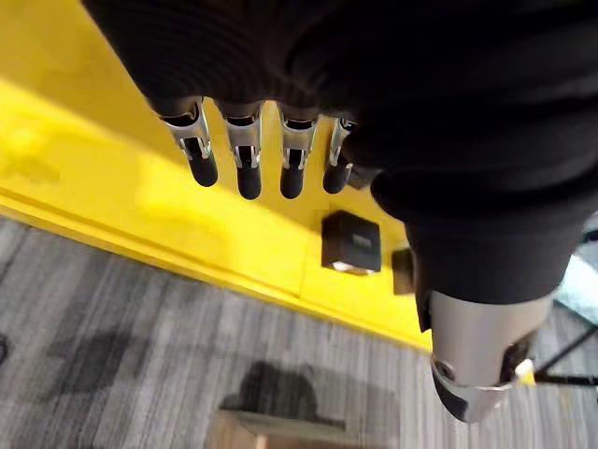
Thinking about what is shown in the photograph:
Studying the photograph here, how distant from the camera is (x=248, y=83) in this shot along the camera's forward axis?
76mm

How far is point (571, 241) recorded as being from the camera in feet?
0.218

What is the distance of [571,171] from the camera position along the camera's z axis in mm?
63

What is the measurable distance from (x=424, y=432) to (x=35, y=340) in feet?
3.086

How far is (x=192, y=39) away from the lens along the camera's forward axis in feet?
0.199

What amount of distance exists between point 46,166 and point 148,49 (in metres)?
0.377

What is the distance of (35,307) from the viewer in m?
0.439

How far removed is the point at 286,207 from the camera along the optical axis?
0.496 meters

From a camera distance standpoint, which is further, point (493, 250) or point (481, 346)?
point (481, 346)

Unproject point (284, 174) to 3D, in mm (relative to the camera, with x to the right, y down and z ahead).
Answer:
(-13, -37, 174)

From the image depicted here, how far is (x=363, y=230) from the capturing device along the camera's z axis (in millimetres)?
517

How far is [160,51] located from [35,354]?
565mm

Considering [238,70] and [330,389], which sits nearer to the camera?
[238,70]

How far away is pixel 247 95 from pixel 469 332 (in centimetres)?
11.1

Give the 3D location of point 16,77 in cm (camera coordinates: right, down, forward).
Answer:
(-34.7, -18.8, 33.1)

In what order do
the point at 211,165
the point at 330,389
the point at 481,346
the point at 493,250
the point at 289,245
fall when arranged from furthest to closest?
the point at 330,389 → the point at 289,245 → the point at 211,165 → the point at 481,346 → the point at 493,250

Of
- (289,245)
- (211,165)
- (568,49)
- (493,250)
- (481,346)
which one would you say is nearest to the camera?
(568,49)

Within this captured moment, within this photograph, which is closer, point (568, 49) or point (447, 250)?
point (568, 49)

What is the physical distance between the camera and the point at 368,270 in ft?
1.709

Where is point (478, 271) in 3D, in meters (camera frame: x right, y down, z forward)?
(0.046, 0.010, 0.074)

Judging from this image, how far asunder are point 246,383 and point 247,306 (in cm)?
15.2

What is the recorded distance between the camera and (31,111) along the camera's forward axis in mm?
331

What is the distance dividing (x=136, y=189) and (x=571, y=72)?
42.4 cm
